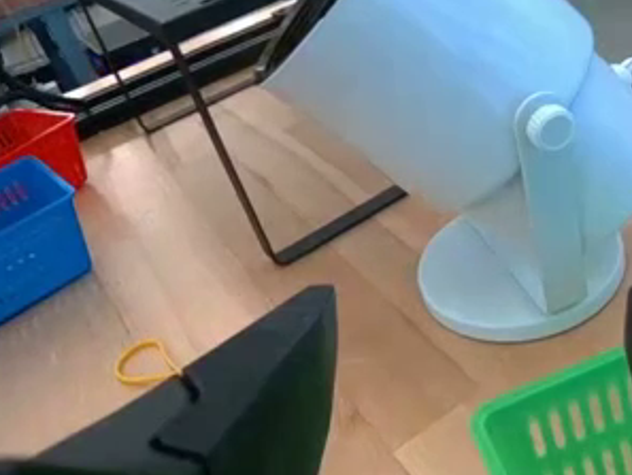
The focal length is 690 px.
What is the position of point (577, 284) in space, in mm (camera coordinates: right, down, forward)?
(111, 20, 282)

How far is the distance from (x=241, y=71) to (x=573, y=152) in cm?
55.1

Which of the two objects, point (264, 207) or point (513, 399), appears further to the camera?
point (264, 207)

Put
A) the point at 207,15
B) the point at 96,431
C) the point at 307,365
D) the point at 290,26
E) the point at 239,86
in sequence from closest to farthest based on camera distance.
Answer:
the point at 96,431 < the point at 307,365 < the point at 290,26 < the point at 207,15 < the point at 239,86

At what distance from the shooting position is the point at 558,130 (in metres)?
0.229

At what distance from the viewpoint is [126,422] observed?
6.8cm

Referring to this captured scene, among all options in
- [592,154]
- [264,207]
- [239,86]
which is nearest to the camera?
[592,154]

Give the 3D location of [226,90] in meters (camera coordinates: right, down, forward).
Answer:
(-0.086, -0.147, 0.703)

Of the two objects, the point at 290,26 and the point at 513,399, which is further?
the point at 290,26

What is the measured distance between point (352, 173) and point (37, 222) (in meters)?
0.199

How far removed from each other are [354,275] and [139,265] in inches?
6.33

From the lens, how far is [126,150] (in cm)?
65.4

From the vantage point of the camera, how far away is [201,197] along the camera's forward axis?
0.529 m

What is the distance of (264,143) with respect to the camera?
57.5 cm

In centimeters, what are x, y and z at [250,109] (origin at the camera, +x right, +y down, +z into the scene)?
(-5.8, -11.7, 64.2)

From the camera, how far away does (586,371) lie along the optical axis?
0.680ft

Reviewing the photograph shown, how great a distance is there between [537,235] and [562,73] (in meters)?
0.065

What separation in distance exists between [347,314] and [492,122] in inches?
6.08

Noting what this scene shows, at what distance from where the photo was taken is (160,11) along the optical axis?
356 mm

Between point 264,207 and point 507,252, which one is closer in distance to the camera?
point 507,252

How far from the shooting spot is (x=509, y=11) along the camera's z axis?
0.755 ft

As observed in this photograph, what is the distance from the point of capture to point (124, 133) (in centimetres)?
69.3

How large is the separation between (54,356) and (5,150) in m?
0.299
